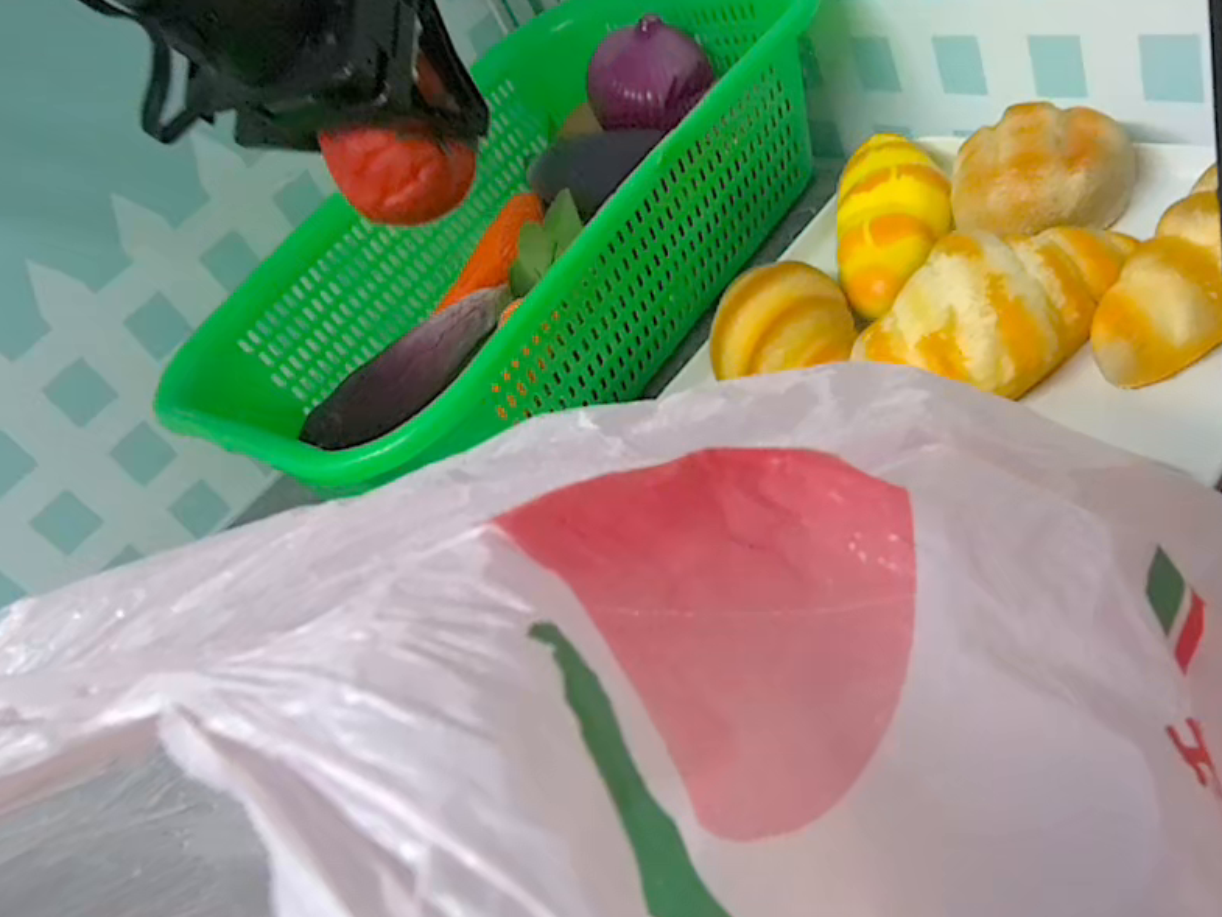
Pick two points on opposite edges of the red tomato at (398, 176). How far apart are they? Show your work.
True span ≈ 6.5 cm
Opposite edges: (328, 168), (471, 186)
Span in pixels = √((471 − 328)² + (186 − 168)²) = 144 px
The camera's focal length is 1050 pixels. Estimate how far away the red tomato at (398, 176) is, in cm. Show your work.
Depth = focal length × true span ÷ span in pixels = 1050 × 6.5 ÷ 144 = 47.4 cm
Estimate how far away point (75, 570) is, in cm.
67.6
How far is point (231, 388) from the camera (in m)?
0.575
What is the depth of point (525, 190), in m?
0.683
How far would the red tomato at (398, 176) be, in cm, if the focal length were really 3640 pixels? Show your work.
Depth = focal length × true span ÷ span in pixels = 3640 × 6.5 ÷ 144 = 164.3 cm
